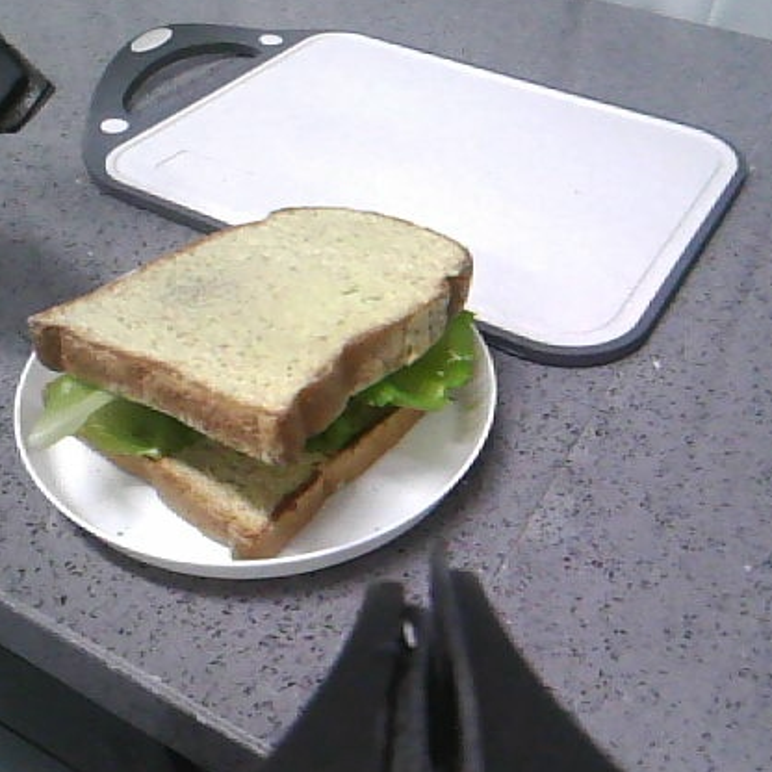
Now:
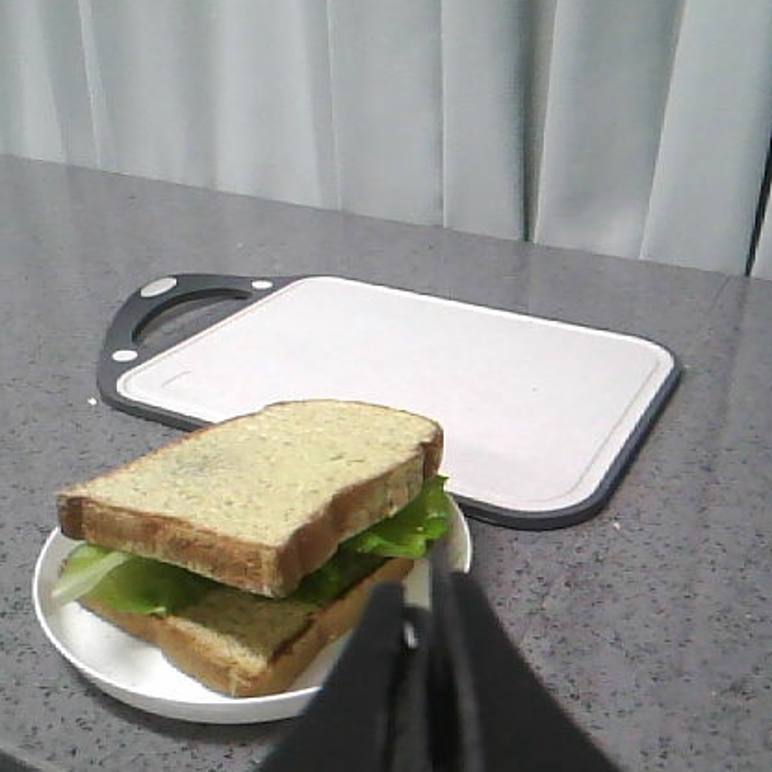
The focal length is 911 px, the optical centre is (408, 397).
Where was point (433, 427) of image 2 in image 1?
[461, 255]
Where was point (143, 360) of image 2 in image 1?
[135, 133]
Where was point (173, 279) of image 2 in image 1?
[168, 30]
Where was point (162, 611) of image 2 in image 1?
[155, 453]
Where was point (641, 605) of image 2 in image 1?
[676, 461]
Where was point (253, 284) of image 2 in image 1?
[261, 39]
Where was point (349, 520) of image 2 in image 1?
[361, 372]
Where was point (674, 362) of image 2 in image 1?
[738, 163]
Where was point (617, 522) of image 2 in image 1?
[657, 360]
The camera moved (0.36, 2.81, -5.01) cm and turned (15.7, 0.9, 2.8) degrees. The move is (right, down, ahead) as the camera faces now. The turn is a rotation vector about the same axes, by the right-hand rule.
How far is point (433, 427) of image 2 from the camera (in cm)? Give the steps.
Match in image 1: (461, 255)
Lens distortion: small
Without the rotation = (461, 255) rotated by (-15.7, -0.9, -2.8) degrees = (445, 504)
Parallax in y = 504 − 427 = 77 px
Pixels from centre = 504 − 397 = 107 px
Depth = (focal length × move down − pixels from centre × move ahead) / parallax = (911 × 2.81 − 107 × (-5.01)) / 77 = (2559.91 − (-536.07)) / 77 = 3095.98 / 77 = 40.2 cm
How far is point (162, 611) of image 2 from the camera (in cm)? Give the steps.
Match in image 1: (155, 453)
Lens distortion: small
Without the rotation = (155, 453) rotated by (-15.7, -0.9, -2.8) degrees = (134, 729)
Parallax in y = 729 − 611 = 118 px
Pixels from centre = 729 − 397 = 332 px
Depth = (focal length × move down − pixels from centre × move ahead) / parallax = (911 × 2.81 − 332 × (-5.01)) / 118 = (2559.91 − (-1663.32)) / 118 = 4223.23 / 118 = 35.8 cm
